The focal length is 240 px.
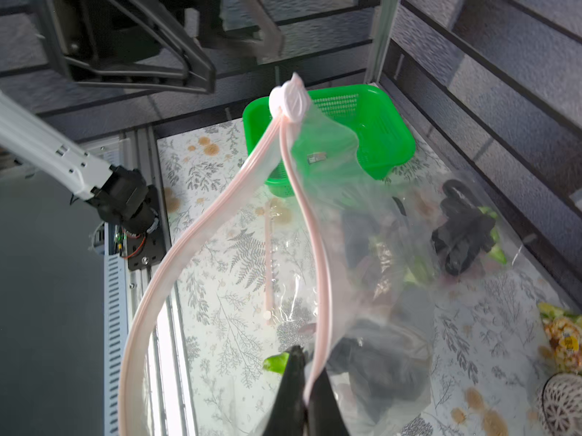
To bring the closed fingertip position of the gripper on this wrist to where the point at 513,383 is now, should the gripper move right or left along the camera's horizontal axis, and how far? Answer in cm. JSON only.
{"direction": "right", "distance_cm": 37.7}

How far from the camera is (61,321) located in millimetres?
469

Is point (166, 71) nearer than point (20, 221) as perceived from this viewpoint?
Yes

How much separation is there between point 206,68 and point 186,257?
0.097m

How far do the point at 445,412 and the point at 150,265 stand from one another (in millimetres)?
592

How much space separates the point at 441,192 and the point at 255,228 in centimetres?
46.4

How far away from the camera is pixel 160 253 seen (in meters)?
0.523

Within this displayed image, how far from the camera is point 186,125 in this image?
742 mm

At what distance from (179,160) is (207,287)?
1.113 feet

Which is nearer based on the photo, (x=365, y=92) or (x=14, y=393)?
(x=14, y=393)

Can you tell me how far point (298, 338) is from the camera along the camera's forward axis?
44.3cm

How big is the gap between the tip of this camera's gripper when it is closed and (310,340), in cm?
37.8

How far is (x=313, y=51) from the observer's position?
0.726 meters

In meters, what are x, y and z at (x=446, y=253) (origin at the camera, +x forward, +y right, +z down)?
(0.486, 0.320, 0.067)

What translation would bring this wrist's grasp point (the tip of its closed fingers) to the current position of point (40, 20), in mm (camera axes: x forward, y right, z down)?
(39, -135, -147)

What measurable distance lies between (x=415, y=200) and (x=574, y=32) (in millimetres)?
355

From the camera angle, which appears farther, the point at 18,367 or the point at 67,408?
the point at 18,367

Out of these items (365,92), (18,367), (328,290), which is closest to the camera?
(328,290)

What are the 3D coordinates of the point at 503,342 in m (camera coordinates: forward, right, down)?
(0.430, 0.392, 0.214)

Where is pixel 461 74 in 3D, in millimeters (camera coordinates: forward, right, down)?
(568, 407, -320)

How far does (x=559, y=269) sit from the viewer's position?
1.613 ft

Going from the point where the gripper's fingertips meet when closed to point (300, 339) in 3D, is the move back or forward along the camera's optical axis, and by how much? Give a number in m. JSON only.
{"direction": "forward", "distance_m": 0.348}

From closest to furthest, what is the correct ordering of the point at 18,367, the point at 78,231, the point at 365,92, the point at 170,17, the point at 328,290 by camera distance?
the point at 328,290
the point at 170,17
the point at 18,367
the point at 78,231
the point at 365,92

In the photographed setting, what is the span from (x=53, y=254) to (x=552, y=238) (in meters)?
1.049

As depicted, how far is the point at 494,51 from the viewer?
49.0cm

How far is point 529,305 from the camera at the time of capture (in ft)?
1.511

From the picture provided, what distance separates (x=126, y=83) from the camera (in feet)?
0.483
